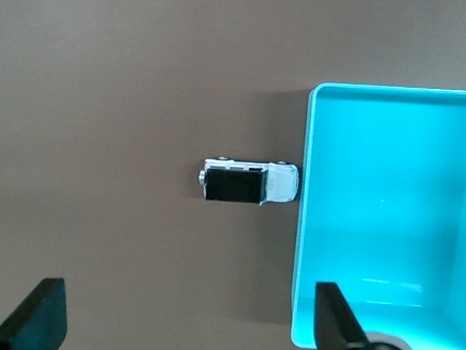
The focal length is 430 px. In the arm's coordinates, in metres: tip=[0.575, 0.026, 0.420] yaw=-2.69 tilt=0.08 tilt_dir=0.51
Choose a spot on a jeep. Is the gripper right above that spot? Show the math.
Jeep: pixel (247, 181)
Spot straight below the gripper: (235, 140)
Error right in the picture ~ 0.016 m
Error up in the picture ~ -0.045 m
Picture right, in the arm's axes = (cos(yaw), sin(yaw)) = (cos(-2.69), sin(-2.69)) = (-0.900, -0.436)
Picture up, in the arm's axes = (-sin(yaw), cos(yaw)) = (0.436, -0.900)
Move = error right * picture right + error up * picture up = 0.016 * (-0.900, -0.436) + (-0.045) * (0.436, -0.900) = (-0.034, 0.034) m
New position = tip + move = (0.575, 0.026) + (-0.034, 0.034) = (0.541, 0.060) m
Length of the move = sqrt((-0.034)**2 + 0.034**2) = 0.048 m
Lined up (within 0.02 m)? 0.048 >= 0.02, so no
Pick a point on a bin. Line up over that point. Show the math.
Bin: pixel (417, 93)
Spot straight below the gripper: (235, 140)
Error right in the picture ~ 0.217 m
Error up in the picture ~ 0.065 m
Picture right, in the arm's axes = (cos(yaw), sin(yaw)) = (cos(-2.69), sin(-2.69)) = (-0.900, -0.436)
Picture up, in the arm's axes = (-sin(yaw), cos(yaw)) = (0.436, -0.900)
Move = error right * picture right + error up * picture up = 0.217 * (-0.900, -0.436) + 0.065 * (0.436, -0.900) = (-0.167, -0.153) m
New position = tip + move = (0.575, 0.026) + (-0.167, -0.153) = (0.408, -0.127) m
Length of the move = sqrt((-0.167)**2 + (-0.153)**2) = 0.226 m
Lined up to begin with (within 0.02 m)? 0.226 >= 0.02, so no
